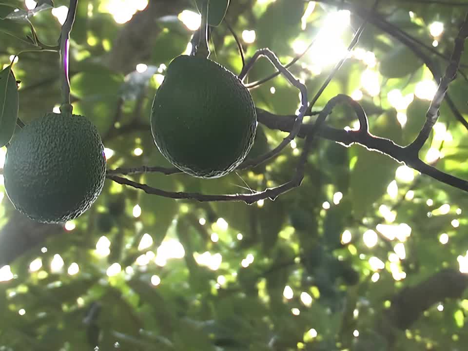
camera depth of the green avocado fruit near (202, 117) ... 50.4 cm.
